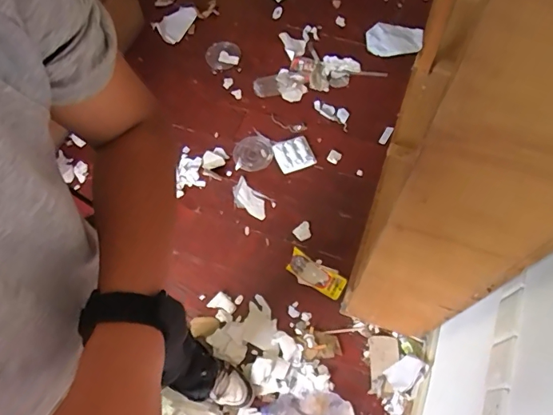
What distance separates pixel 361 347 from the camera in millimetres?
1279

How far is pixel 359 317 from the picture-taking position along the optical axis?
1289 millimetres

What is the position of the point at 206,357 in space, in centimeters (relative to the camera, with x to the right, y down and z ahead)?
(-18.5, 39.7, 118.7)

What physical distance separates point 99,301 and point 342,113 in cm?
138.1

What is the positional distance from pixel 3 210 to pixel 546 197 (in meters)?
0.517

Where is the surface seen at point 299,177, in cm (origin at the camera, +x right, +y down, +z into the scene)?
(7.8, -10.4, 152.0)

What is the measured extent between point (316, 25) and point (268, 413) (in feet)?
4.553

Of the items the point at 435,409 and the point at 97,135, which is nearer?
the point at 97,135

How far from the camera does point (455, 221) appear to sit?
2.002 ft

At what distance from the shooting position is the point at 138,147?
1.233 feet

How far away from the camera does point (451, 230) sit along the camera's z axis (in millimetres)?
641

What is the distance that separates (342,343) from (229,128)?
83.8 centimetres

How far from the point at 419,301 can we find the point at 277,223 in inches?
23.51

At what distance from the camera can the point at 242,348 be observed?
1288 mm

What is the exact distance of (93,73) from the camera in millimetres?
306

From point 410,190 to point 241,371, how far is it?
2.838 feet

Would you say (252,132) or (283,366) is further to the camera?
(252,132)

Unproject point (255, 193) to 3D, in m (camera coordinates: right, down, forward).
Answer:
(-0.070, -0.045, 1.484)

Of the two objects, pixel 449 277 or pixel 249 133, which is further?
pixel 249 133

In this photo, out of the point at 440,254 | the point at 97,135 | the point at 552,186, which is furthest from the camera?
the point at 440,254

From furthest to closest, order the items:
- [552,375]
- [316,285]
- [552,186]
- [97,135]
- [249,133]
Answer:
[249,133], [316,285], [552,375], [552,186], [97,135]

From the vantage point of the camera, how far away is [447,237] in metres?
0.664

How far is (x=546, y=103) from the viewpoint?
1.312 feet
